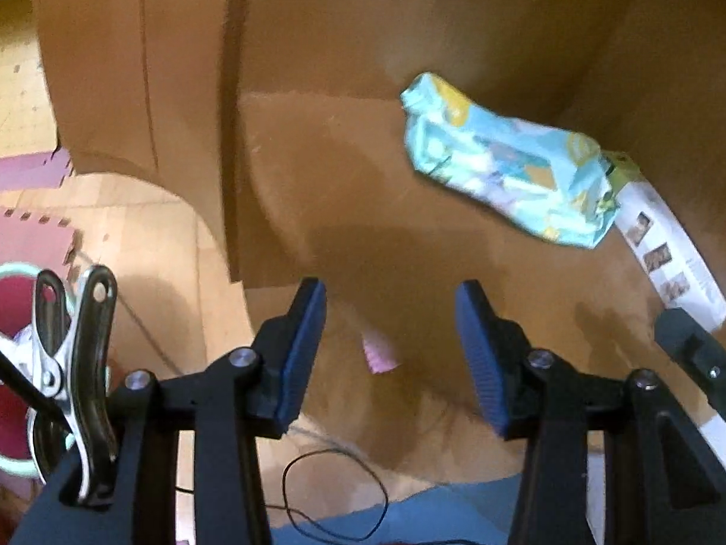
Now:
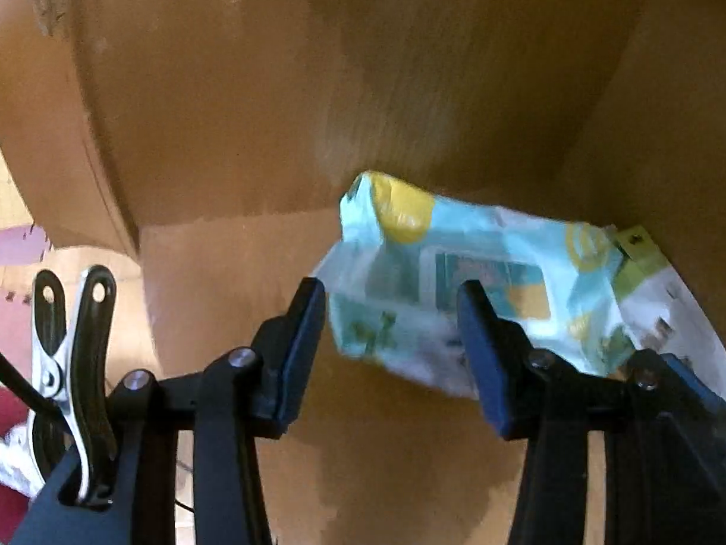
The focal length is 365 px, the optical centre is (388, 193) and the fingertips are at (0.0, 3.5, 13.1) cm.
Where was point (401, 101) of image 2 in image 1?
[457, 22]
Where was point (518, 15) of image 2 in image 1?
out of view
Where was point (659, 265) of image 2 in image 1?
[640, 178]
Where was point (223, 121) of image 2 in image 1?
[337, 13]
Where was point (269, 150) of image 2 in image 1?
[359, 44]
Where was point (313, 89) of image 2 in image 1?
[403, 1]
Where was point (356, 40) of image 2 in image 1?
out of view
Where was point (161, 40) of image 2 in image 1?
out of view
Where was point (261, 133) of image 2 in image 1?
[360, 28]
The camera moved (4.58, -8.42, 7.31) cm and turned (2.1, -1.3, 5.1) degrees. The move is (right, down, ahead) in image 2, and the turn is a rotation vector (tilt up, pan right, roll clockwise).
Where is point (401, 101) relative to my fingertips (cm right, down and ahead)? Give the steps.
Same point in image 1: (457, 22)
Lens distortion: too large to triangulate
Depth: about 21.8 cm
Right of the camera = (x - centre x) * depth / focal length = (401 - 388) * 21.8 / 365 = 0.8 cm
Down from the camera = (y - centre y) * depth / focal length = (101 - 193) * 21.8 / 365 = -5.5 cm
Offset = (right, down, depth) - fingertips = (0.8, -5.5, 21.8) - (0.0, 3.5, 13.1) = (0.8, -9.0, 8.7) cm
Would closing now pinch that exact spot? no
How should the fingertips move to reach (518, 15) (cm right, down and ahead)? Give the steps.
Same point in image 1: out of view, so can't triangulate
Depth: about 20.1 cm
Right of the camera: about 8.3 cm
Down from the camera: about -11.3 cm
Offset = (right, down, depth) - fingertips = (8.3, -11.3, 20.1) - (0.0, 3.5, 13.1) = (8.3, -14.8, 7.0) cm
Would closing now pinch that exact spot? no
